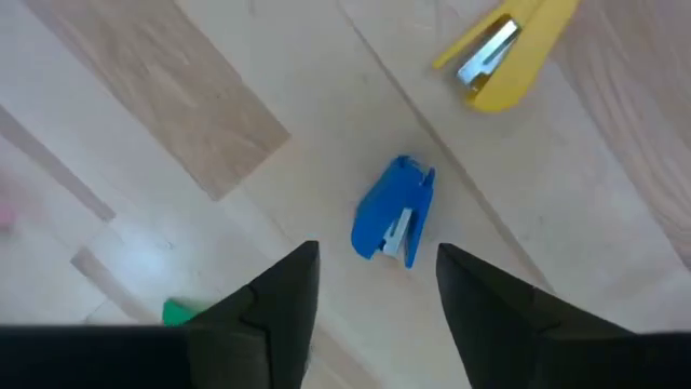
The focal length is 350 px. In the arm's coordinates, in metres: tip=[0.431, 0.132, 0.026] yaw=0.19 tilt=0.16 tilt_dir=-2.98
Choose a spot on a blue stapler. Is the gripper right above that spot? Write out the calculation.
Blue stapler: at (394, 205)
Going straight down, the gripper lands at: (385, 227)
Gap right in the image ≈ 0.003 m
Gap up in the image ≈ 0.009 m
Image right, in the arm's axes = (cos(yaw), sin(yaw)) = (cos(0.19), sin(0.19)) = (0.982, 0.189)
Image up, in the arm's axes = (-sin(yaw), cos(yaw)) = (-0.189, 0.982)
Move = gap right · image right + gap up · image up = 0.003 · (0.982, 0.189) + 0.009 · (-0.189, 0.982) = (0.001, 0.009) m
New position = tip + move = (0.431, 0.132) + (0.001, 0.009) = (0.432, 0.141) m
Length of the move = √(0.001² + 0.009²) = 0.009 m
Lined up (within 0.02 m)? 0.009 < 0.02, so yes
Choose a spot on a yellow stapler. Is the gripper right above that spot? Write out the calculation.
Yellow stapler: at (516, 34)
Going straight down, the gripper lands at: (385, 227)
Gap right in the image ≈ 0.035 m
Gap up in the image ≈ 0.065 m
Image right, in the arm's axes = (cos(yaw), sin(yaw)) = (cos(0.19), sin(0.19)) = (0.982, 0.189)
Image up, in the arm's axes = (-sin(yaw), cos(yaw)) = (-0.189, 0.982)
Move = gap right · image right + gap up · image up = 0.035 · (0.982, 0.189) + 0.065 · (-0.189, 0.982) = (0.022, 0.070) m
New position = tip + move = (0.431, 0.132) + (0.022, 0.070) = (0.453, 0.202) m
Length of the move = √(0.022² + 0.070²) = 0.073 m
Lined up (within 0.02 m)? 0.073 ≥ 0.02, so no
